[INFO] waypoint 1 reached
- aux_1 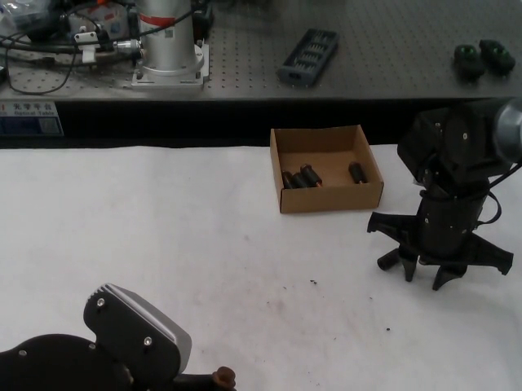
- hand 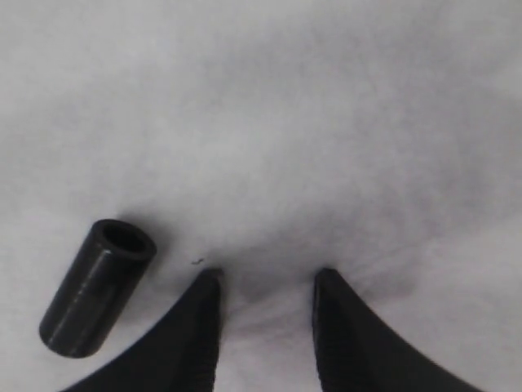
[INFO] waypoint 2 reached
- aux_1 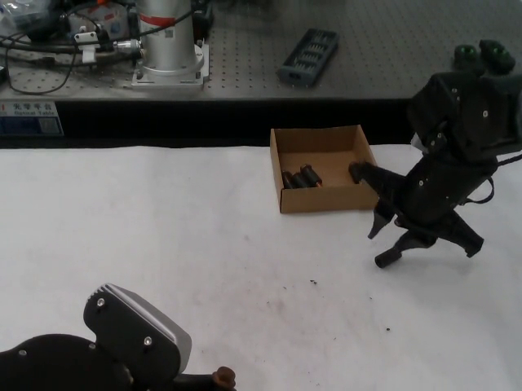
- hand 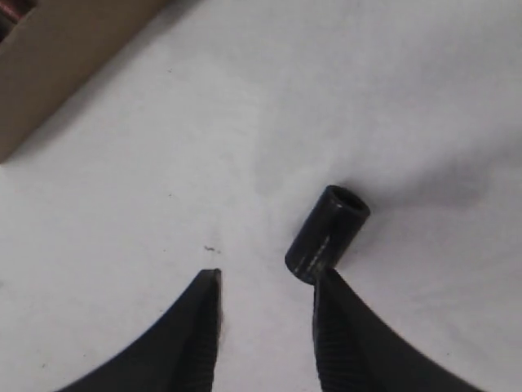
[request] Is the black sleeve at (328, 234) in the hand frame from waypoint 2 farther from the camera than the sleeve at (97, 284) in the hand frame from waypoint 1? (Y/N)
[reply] Y.
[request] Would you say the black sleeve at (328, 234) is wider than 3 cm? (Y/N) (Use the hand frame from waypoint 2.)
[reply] N.
